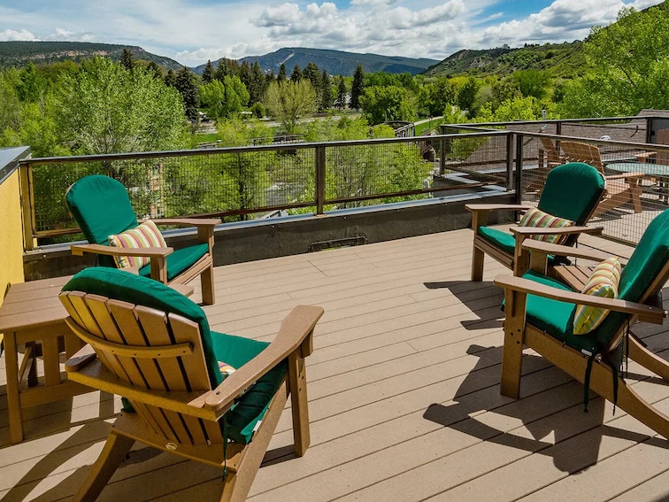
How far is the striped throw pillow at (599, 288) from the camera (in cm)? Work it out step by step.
Endpoints: (617, 257), (576, 335)
Physical size ≈ 38.0 cm
Size in pixels = sqrt((617 - 576)^2 + (335 - 257)^2) = 88 px
Focal length ≈ 530 px
Depth = focal length * physical size / size in pixels = 530 * 38.0 / 88 = 228.9 cm
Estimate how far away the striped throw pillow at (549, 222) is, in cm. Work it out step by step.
Endpoints: (520, 219), (566, 236)
Physical size ≈ 33.7 cm
Size in pixels = sqrt((566 - 520)^2 + (236 - 219)^2) = 49 px
Depth = focal length * physical size / size in pixels = 530 * 33.7 / 49 = 364.5 cm
